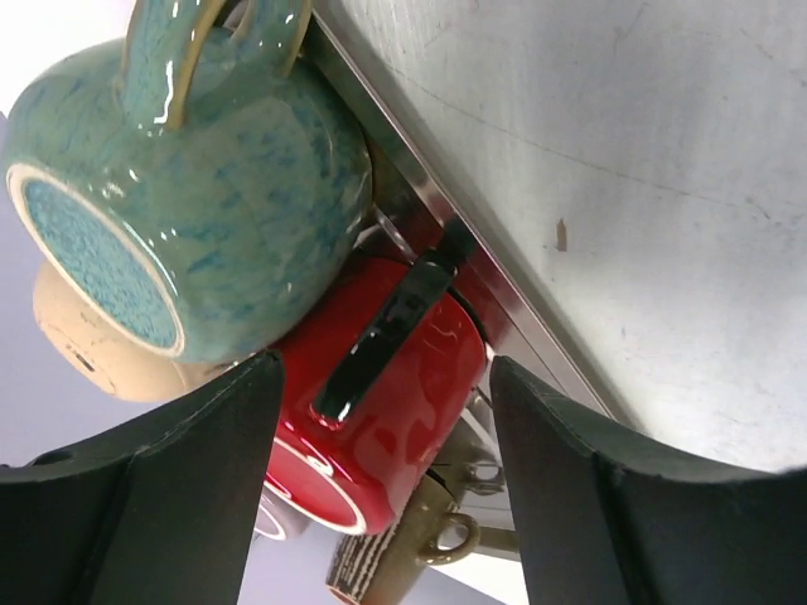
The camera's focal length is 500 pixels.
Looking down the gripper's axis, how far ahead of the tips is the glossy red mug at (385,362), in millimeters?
8
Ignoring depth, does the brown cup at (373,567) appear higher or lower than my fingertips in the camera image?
lower
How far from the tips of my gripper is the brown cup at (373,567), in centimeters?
20.6
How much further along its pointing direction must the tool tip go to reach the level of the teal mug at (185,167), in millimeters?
21
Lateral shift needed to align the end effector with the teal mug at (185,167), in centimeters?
left by 4.8
